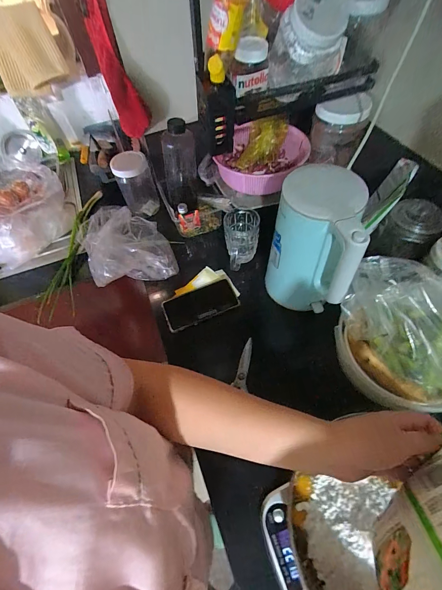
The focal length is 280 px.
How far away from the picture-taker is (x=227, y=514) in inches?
40.48

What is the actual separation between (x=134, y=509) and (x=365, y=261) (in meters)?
0.453

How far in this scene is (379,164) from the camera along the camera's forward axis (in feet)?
1.991

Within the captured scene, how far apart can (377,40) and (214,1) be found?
0.326m

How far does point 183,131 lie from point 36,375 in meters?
0.615

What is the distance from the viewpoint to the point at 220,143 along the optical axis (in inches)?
21.78

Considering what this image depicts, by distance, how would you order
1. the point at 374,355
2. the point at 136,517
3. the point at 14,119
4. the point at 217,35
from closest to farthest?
the point at 136,517 → the point at 217,35 → the point at 374,355 → the point at 14,119

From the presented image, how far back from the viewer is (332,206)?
0.426 m

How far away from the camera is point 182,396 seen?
1.036 feet

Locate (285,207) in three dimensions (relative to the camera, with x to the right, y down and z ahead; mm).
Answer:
(102, -138, 450)

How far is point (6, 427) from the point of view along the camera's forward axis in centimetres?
16.1

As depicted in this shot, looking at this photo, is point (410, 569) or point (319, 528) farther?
point (319, 528)

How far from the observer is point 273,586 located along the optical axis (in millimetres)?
979

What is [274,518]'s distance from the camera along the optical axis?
1.371 ft

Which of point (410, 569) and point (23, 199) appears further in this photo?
point (23, 199)

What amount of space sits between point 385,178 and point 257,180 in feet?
0.937

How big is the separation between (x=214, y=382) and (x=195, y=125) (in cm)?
60.3

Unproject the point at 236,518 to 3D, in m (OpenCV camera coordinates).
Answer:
(0.056, 0.805, 1.024)

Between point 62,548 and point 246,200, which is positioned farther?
point 246,200

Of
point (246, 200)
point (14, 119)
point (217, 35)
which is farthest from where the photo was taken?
point (14, 119)

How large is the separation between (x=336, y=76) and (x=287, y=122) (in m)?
0.133

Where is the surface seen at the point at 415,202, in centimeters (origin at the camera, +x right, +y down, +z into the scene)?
(36.4, -17.2, 53.0)

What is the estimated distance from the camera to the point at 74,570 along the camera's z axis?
0.484 ft
